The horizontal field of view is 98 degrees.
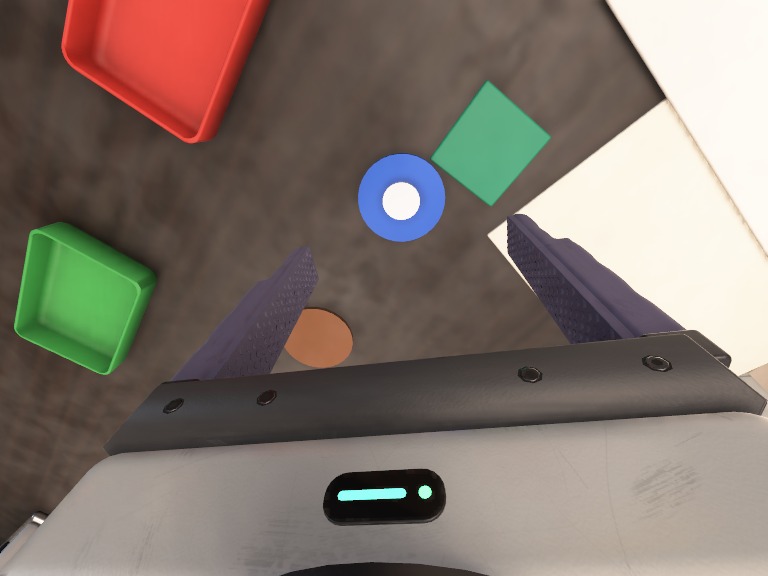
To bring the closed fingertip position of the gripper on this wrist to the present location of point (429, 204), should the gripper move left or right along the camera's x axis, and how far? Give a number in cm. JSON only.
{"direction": "right", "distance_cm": 2.0}

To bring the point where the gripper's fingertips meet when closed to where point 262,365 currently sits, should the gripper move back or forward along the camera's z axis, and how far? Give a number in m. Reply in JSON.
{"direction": "back", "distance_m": 0.071}

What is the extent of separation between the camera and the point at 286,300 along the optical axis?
16.5cm

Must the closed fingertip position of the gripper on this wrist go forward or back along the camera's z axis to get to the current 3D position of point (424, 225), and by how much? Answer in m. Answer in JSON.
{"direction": "forward", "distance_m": 0.054}

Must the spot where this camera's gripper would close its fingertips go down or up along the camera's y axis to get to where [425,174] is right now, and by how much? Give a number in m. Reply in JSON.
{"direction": "up", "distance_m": 0.059}

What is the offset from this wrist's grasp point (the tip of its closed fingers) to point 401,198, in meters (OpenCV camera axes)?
(-0.001, -0.043, 0.042)

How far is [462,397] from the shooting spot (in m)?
0.067

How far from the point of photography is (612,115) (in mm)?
224

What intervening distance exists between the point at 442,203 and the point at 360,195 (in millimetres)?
62

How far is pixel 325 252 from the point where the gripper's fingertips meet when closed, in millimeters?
100

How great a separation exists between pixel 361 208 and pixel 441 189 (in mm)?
62

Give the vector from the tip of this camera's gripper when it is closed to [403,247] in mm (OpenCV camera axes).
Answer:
(2, -10, 70)

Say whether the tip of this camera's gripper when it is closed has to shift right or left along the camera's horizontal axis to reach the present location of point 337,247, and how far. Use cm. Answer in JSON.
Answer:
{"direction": "left", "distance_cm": 5.3}

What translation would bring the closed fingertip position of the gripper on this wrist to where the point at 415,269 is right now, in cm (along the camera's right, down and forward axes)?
(1.3, 0.8, 7.9)

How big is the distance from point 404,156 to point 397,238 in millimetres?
62

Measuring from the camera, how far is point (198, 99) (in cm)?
23.2

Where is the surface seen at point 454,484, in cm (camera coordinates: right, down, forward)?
(1.1, 3.0, 5.1)

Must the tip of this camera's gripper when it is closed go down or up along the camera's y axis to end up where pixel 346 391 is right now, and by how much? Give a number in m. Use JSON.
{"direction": "down", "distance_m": 0.047}

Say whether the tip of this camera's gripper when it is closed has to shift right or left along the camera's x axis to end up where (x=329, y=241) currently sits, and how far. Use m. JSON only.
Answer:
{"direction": "left", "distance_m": 0.060}

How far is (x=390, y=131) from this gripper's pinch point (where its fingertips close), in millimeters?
93
